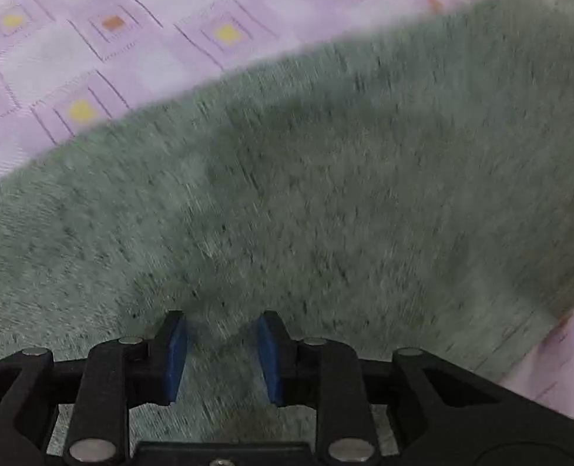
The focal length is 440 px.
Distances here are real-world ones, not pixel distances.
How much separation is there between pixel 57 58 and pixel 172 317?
0.452 feet

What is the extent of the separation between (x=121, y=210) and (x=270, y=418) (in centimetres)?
8.6

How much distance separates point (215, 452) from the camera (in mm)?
60

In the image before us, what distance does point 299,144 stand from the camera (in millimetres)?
158

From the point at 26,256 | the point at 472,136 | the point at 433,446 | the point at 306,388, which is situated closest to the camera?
the point at 433,446

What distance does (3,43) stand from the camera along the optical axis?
177 mm

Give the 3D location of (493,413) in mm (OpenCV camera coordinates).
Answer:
(38, 32, 68)

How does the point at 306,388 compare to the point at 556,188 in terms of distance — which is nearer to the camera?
the point at 306,388

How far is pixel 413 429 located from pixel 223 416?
7.5cm

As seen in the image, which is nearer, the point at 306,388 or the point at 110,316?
the point at 306,388

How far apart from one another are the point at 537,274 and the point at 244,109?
0.446 ft

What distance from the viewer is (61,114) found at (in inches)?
6.39

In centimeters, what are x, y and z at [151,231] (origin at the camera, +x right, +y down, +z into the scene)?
(-4.5, 0.0, 14.1)

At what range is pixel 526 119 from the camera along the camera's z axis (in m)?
0.181

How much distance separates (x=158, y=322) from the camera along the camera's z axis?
13.5 centimetres

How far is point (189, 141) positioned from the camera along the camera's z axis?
0.150 metres

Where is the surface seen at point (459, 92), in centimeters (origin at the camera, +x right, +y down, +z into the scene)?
(7.9, -6.1, 17.9)

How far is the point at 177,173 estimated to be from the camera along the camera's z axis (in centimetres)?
14.7

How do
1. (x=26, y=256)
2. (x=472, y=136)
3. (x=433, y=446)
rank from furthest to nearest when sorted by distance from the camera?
(x=472, y=136)
(x=26, y=256)
(x=433, y=446)

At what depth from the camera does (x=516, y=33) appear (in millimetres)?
196

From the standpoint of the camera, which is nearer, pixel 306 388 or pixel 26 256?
pixel 306 388

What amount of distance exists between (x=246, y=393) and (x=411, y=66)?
0.147 metres

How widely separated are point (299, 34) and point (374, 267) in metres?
0.121
